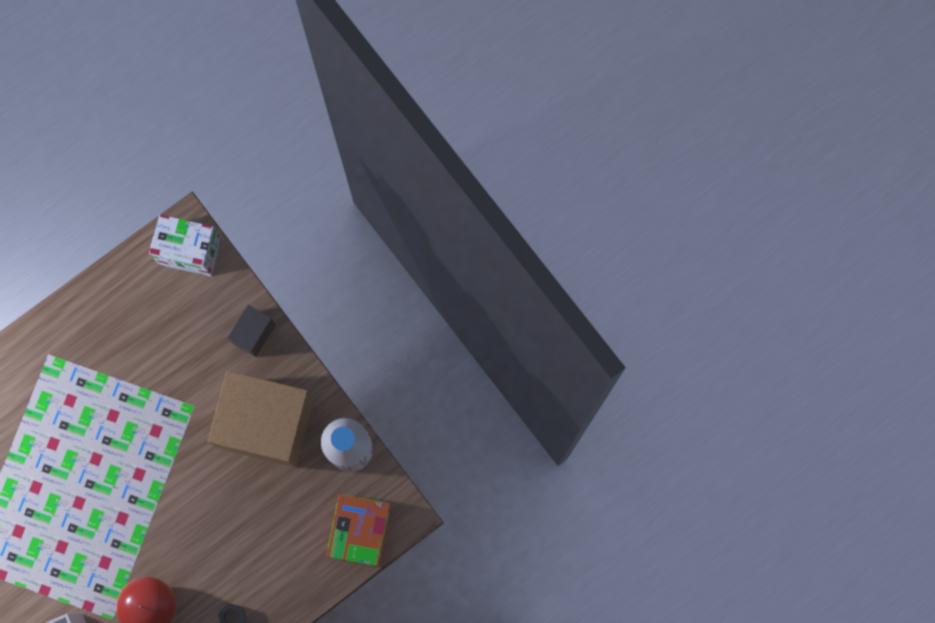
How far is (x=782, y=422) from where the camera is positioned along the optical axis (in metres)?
2.885

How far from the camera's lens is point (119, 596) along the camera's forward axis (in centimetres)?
213.7

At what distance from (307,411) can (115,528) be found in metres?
0.297

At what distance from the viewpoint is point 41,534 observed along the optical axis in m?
2.200

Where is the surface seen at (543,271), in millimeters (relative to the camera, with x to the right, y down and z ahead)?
(83, -44, 1808)

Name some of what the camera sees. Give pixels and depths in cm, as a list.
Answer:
- nut (228, 608): 216.7 cm
- bottle (347, 445): 208.3 cm

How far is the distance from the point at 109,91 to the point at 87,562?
108.4cm

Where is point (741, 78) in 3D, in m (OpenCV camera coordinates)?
(0.490, -0.417, 2.994)

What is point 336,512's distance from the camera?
2176 millimetres

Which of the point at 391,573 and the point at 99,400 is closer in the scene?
the point at 99,400

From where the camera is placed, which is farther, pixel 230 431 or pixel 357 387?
pixel 357 387

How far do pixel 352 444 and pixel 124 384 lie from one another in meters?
0.356

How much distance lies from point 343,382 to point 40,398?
0.755 meters

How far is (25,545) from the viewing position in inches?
86.54

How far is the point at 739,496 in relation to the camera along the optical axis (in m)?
2.863

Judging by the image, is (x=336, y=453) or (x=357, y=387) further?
(x=357, y=387)

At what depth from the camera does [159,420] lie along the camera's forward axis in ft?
7.306

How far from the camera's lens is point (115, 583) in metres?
2.189
